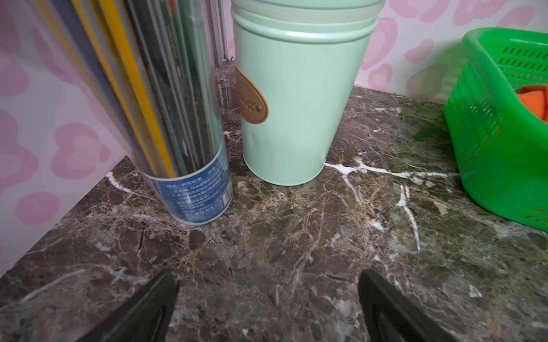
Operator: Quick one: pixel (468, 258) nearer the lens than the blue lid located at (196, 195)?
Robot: no
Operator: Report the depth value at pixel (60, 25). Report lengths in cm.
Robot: 6.7
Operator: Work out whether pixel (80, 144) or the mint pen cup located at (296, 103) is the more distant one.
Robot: pixel (80, 144)
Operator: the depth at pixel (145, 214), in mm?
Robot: 191
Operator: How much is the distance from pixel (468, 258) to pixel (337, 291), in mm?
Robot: 128
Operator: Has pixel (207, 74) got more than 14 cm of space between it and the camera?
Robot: no
